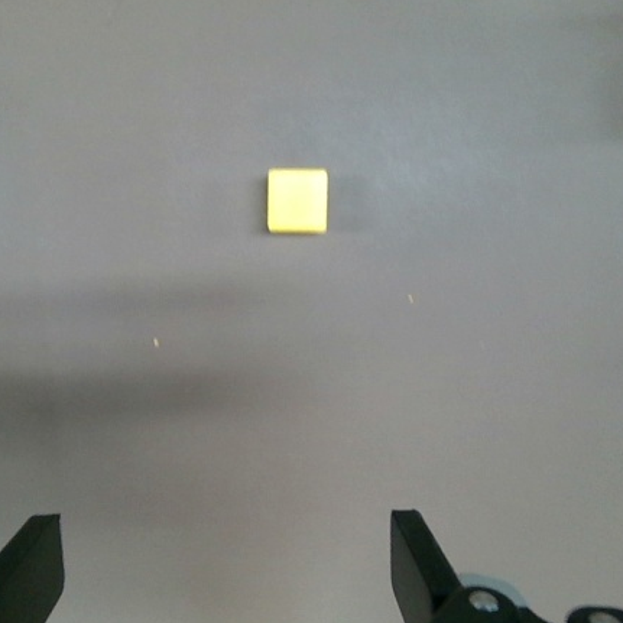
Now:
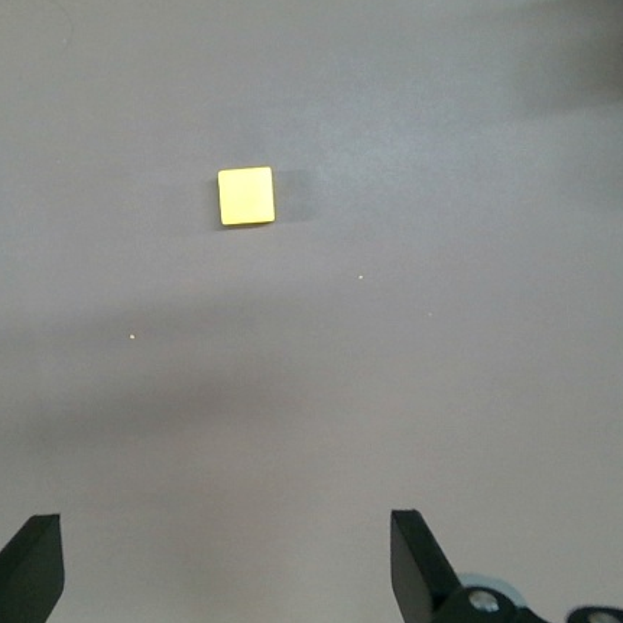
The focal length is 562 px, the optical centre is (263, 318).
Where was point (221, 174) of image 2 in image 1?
[272, 173]
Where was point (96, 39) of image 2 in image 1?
[144, 13]
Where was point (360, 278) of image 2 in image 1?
[410, 298]
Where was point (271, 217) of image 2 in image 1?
[322, 226]
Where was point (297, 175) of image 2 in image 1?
[351, 181]
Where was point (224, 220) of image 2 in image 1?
[270, 225]
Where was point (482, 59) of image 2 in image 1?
[567, 71]
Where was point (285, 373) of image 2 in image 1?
[319, 394]
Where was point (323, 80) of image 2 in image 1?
[390, 79]
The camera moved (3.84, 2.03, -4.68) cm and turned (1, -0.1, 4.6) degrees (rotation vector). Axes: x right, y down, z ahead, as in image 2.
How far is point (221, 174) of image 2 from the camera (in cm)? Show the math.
In image 1: (272, 173)
Lens distortion: small
With the camera's turn undone = (272, 173) rotated by (-1, 0.1, -4.6) degrees = (262, 183)
Parallax in x = 262 − 221 = 41 px
Pixels from centre = 262 − 263 = -1 px
Depth = (focal length × move right − pixels from centre × move ahead) ÷ parallax = (562 × 3.84 − (-1) × (-4.68)) ÷ 41 = (2158.08 − 4.68) ÷ 41 = 2153.4 ÷ 41 = 52.5 cm
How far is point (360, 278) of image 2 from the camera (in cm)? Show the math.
In image 1: (410, 298)
Lens distortion: small
With the camera's turn undone = (410, 298) rotated by (-1, 0.1, -4.6) degrees = (409, 296)
Parallax in x = 409 − 360 = 49 px
Pixels from centre = 409 − 263 = 146 px
Depth = (focal length × move right − pixels from centre × move ahead) ÷ parallax = (562 × 3.84 − 146 × (-4.68)) ÷ 49 = (2158.08 − (-683.28)) ÷ 49 = 2841.36 ÷ 49 = 58.0 cm
